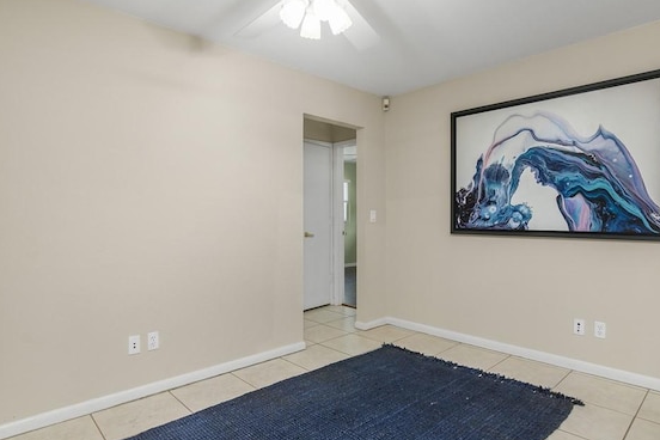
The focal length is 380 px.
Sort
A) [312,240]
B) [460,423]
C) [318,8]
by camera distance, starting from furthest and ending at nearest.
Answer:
[312,240], [460,423], [318,8]

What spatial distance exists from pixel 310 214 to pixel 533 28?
3063 mm

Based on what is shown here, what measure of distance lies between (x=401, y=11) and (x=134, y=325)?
8.60 ft

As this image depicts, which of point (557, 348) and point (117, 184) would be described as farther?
point (557, 348)

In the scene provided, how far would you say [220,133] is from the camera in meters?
2.90

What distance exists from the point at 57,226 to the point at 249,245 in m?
1.26

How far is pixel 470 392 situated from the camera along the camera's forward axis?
8.36ft

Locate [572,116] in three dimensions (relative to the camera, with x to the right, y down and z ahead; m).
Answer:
(1.84, -0.78, 2.84)

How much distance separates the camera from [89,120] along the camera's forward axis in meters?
2.33

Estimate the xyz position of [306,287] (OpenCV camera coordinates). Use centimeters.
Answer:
(-29, 85, 484)

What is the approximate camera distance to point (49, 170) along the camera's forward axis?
2.21 m

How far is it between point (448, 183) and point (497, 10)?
164 cm

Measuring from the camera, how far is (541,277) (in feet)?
10.1

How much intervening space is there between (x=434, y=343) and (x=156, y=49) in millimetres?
3296

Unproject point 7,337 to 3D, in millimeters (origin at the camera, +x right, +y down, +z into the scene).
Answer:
(-1730, 632, 2101)

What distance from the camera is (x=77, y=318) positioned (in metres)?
2.30

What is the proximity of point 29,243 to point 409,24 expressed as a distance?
2646 mm

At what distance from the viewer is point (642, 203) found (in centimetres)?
254

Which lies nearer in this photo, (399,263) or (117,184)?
(117,184)

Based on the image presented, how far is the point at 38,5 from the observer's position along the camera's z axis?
217cm

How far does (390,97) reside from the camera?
13.6 ft

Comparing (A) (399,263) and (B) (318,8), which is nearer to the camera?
(B) (318,8)

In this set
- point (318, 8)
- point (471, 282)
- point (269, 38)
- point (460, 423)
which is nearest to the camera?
point (318, 8)
